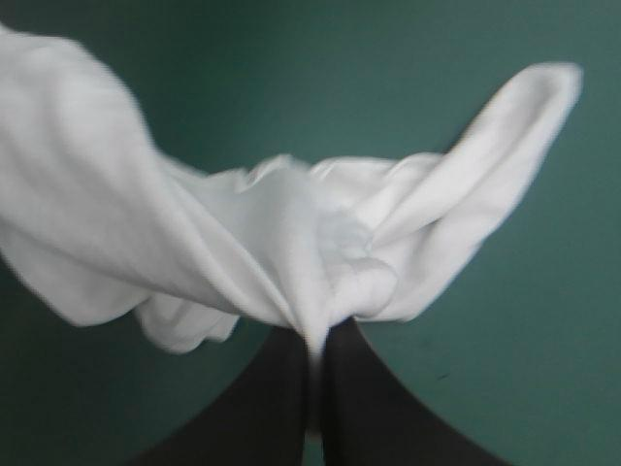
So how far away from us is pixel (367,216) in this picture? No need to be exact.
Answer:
30 cm.
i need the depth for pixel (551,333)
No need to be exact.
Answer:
32 cm.
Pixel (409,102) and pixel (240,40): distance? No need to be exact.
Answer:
13 cm.
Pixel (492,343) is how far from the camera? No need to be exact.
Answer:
32 cm.
